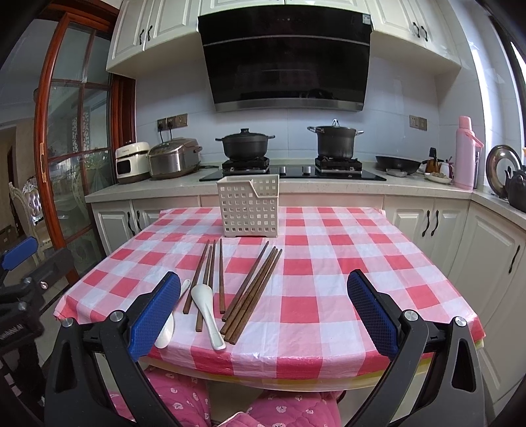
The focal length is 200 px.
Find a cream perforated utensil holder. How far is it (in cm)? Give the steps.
Location: (249, 207)
Opposite edges: (219, 205), (278, 205)
Apparent span = 278 − 219 = 59 px
True span ≈ 14.5 cm
Depth = focal length × true span / apparent span = 200 × 14.5 / 59 = 49.2 cm
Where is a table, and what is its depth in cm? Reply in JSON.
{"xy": [329, 296], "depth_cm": 30.0}
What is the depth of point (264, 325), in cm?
25.5
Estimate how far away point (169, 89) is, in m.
1.14
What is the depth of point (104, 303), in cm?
26.6
